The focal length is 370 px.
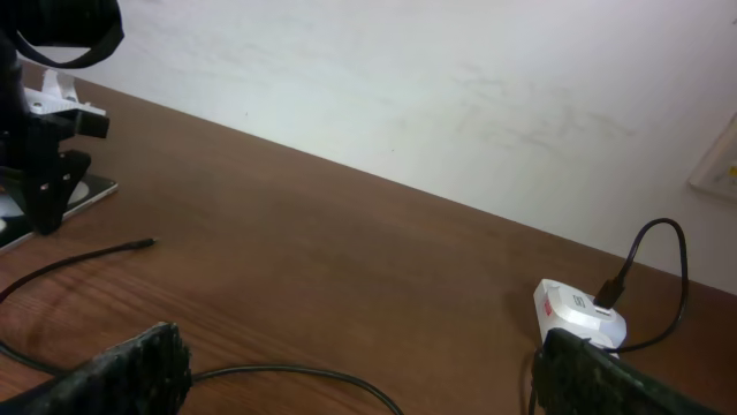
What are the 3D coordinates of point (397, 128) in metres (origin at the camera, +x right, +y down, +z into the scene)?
(0.052, -0.125, 0.601)

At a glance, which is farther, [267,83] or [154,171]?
[267,83]

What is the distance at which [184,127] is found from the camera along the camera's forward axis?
62.9cm

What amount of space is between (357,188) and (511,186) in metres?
0.246

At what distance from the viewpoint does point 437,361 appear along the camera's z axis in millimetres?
322

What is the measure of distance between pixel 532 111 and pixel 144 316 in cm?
53.7

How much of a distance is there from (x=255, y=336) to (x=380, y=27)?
1.499 ft

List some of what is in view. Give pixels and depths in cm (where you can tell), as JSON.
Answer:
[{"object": "cable", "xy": [287, 368]}, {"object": "white adapter", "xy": [583, 311], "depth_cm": 33.4}, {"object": "white wall", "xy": [403, 81], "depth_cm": 57.0}]

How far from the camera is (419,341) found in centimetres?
33.7

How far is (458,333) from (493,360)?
0.123ft

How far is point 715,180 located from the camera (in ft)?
1.677

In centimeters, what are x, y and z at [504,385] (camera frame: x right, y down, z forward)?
(11.9, 15.3, 31.7)

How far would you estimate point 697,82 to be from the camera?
1.581ft

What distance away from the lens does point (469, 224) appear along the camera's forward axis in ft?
1.860

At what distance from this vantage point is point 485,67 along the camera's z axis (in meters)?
0.535

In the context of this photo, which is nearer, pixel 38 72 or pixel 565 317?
pixel 565 317

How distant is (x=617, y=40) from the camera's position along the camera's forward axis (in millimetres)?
485
